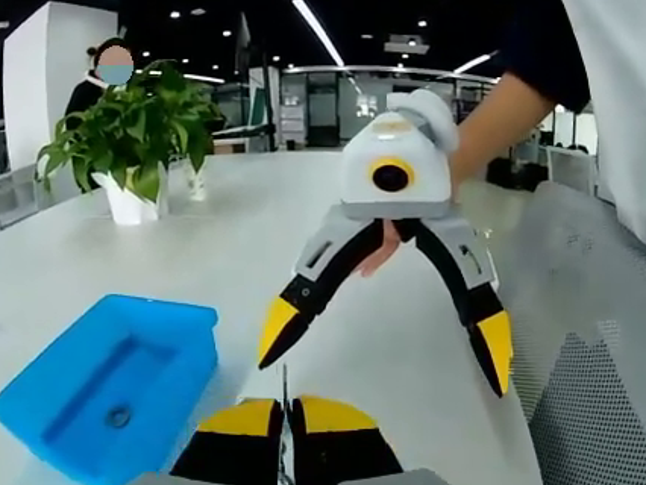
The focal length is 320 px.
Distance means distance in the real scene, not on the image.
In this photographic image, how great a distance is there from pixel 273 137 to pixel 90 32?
102.60 inches

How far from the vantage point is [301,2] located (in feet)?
10.818

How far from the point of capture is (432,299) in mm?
352

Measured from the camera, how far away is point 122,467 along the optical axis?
110mm

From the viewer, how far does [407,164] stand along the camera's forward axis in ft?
0.602

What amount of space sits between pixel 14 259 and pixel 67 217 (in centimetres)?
29.4

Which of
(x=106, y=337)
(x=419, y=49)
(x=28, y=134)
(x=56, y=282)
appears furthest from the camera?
(x=419, y=49)

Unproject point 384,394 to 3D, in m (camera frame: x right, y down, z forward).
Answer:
(0.050, 0.116, 0.224)

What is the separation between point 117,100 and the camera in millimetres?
499

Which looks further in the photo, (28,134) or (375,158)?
(28,134)

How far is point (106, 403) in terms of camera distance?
0.614 ft

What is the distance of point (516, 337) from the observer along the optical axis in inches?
10.81

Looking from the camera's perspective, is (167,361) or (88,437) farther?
(167,361)

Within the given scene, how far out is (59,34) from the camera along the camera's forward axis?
1.784 meters

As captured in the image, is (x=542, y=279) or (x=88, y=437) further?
(x=542, y=279)

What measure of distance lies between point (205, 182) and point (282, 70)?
5133 mm

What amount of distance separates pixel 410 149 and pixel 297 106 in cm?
580.4

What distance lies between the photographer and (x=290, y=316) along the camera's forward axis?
209 millimetres

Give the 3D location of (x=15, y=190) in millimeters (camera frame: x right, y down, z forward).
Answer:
(-2228, -426, 1520)

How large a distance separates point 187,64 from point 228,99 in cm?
103.0

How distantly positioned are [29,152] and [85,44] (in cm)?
126.5

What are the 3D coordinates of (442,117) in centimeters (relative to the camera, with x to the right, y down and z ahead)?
(8.0, -8.2, 19.0)

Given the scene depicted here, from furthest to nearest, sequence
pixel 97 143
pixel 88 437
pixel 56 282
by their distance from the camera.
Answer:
pixel 97 143
pixel 56 282
pixel 88 437
